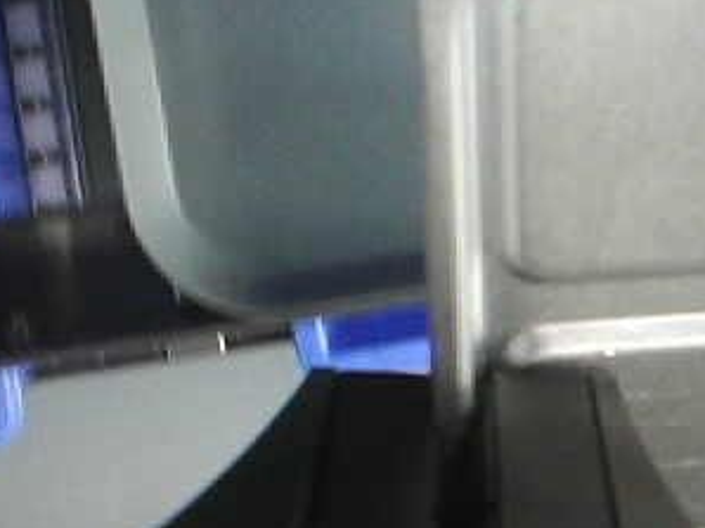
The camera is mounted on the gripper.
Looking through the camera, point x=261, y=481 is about 9.2 cm away.
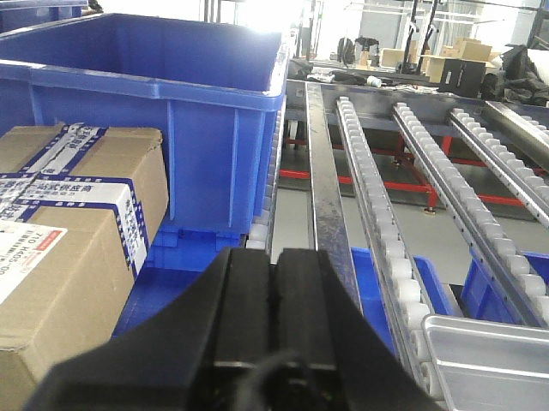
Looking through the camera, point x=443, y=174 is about 72.5 cm away.
